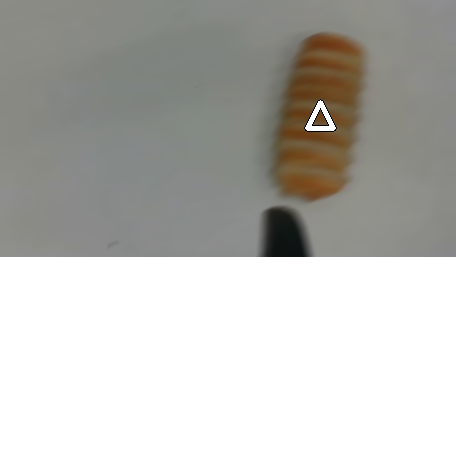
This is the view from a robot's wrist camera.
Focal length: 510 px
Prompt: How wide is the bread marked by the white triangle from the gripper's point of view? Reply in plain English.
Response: The real-world width of the bread marked by the white triangle is close to 6.5 cm.

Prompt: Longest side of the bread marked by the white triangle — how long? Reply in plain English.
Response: The estimated length of the bread marked by the white triangle is 14.7 cm.

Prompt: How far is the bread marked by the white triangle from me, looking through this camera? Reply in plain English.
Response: The distance from the camera to the bread marked by the white triangle comes out to 42.4 cm.

